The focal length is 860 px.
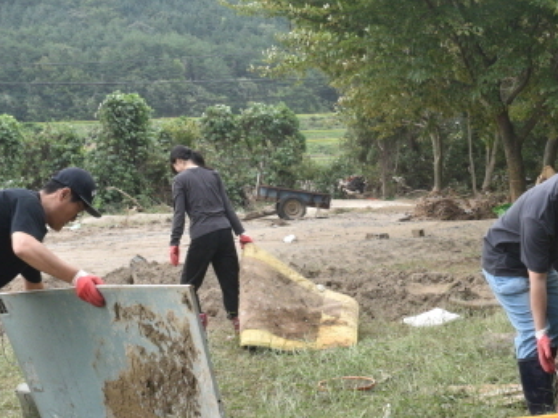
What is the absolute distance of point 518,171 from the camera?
13.9 meters

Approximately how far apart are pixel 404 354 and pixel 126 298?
2.71 m

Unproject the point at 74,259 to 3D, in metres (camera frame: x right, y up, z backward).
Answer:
(-3.28, -0.82, -14.25)

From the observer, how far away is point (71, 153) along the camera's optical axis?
2522cm

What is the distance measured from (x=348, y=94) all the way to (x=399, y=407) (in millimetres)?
13872

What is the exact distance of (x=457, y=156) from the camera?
1130 inches

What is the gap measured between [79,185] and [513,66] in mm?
8641

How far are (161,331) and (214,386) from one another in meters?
0.37

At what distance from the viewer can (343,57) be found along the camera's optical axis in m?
12.7

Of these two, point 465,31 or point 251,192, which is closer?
point 465,31

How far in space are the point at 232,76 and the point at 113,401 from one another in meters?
60.0

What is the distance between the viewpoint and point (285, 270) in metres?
7.82

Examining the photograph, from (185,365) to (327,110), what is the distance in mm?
55988

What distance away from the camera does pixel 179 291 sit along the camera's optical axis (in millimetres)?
3713

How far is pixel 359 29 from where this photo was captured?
11822mm

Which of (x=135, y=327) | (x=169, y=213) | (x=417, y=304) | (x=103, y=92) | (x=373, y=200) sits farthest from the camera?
(x=103, y=92)

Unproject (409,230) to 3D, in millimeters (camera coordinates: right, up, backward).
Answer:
(2455, -410, -16118)

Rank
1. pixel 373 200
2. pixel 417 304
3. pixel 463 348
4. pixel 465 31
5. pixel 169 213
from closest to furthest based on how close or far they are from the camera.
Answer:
pixel 463 348, pixel 417 304, pixel 465 31, pixel 169 213, pixel 373 200

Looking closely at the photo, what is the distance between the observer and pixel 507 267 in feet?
14.4

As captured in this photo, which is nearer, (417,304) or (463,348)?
(463,348)

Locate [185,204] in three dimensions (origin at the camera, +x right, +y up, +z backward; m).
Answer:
(-0.80, 0.04, -7.51)

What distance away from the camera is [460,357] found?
5789mm

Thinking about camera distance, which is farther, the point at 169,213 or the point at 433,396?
the point at 169,213
